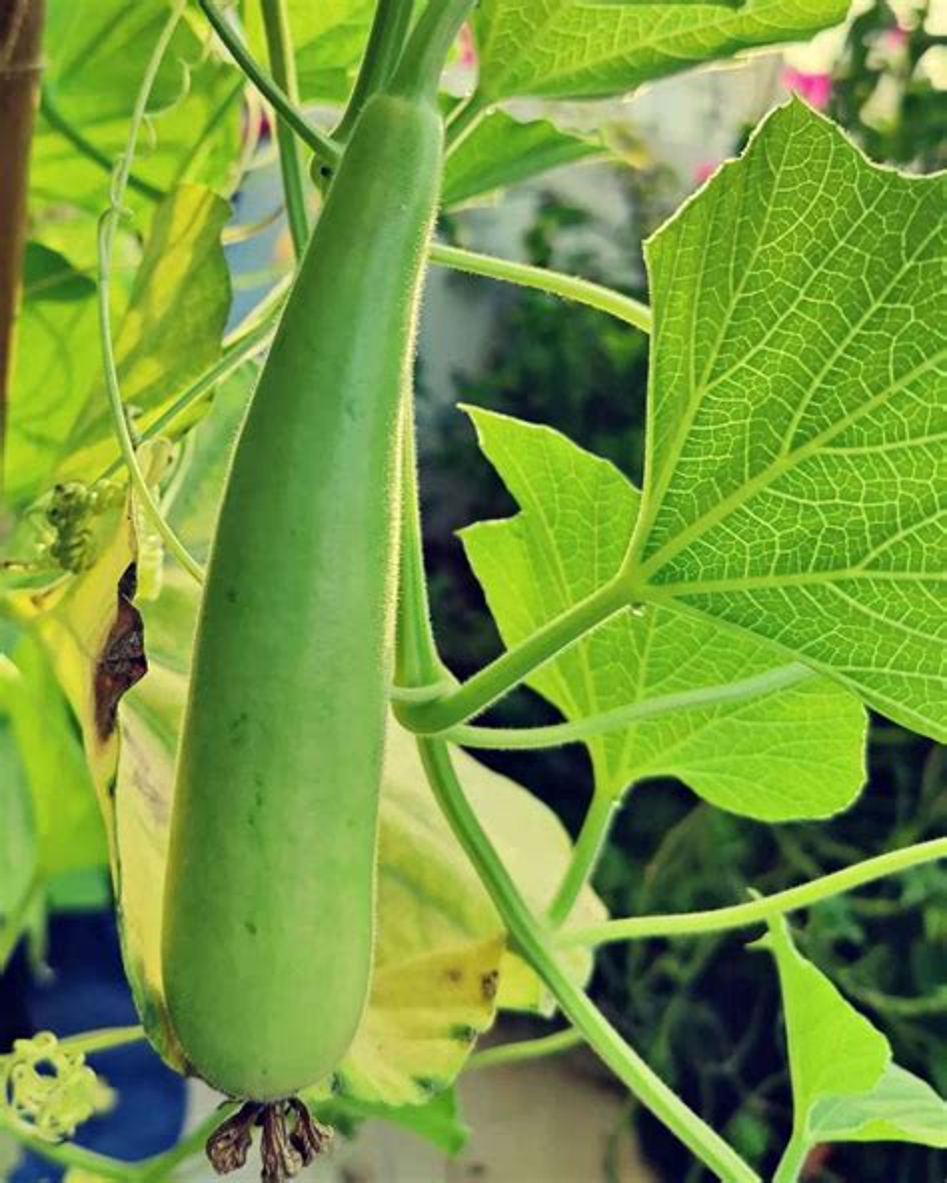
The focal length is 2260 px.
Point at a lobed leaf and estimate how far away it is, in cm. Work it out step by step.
Location: (654, 646)
Edges: (470, 414), (826, 814)
Size in the image = √((826 - 470)² + (814 - 414)²) = 535 px
Physical size ≈ 19.9 cm
Depth = focal length × physical size / size in the image = 2260 × 19.9 / 535 = 84.1 cm
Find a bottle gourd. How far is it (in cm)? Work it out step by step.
Location: (298, 646)
Edges: (242, 1094), (378, 94)
Size in the image = √((378 - 242)² + (1094 - 94)²) = 1009 px
Physical size ≈ 25.2 cm
Depth = focal length × physical size / size in the image = 2260 × 25.2 / 1009 = 56.4 cm
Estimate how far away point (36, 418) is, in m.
0.95
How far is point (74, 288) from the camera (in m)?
0.93
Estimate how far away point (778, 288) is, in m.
0.62
